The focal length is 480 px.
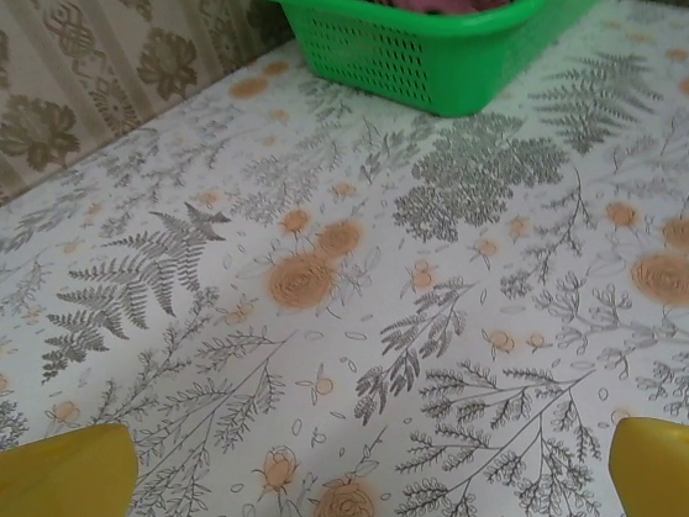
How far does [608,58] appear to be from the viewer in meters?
0.430

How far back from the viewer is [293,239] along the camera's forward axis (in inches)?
13.26

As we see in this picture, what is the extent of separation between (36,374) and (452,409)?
247 mm

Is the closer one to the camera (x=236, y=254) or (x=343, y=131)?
(x=236, y=254)

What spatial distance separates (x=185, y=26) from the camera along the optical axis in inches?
19.64

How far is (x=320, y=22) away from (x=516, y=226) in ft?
0.772

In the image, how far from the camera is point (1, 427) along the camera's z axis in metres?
0.274

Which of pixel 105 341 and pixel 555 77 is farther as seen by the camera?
pixel 555 77

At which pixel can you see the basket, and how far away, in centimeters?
(446, 57), 34.4 centimeters

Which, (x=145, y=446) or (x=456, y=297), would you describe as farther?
(x=456, y=297)

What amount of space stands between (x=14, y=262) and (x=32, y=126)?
0.147 m

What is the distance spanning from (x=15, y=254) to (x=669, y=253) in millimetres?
456

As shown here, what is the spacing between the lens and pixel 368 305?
0.952 ft

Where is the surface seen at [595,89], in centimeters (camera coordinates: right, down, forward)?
(21.4, -14.4, 40.1)

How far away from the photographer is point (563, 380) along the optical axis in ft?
0.785

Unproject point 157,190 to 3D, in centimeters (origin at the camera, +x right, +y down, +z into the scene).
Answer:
(-15.3, -5.5, 39.9)

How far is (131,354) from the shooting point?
29.3 centimetres

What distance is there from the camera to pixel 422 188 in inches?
13.85
